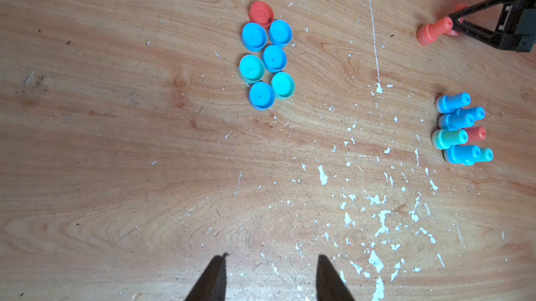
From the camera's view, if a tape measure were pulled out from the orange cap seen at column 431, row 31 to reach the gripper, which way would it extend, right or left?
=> left
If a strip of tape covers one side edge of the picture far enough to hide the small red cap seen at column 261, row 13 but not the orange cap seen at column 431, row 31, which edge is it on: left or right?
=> left
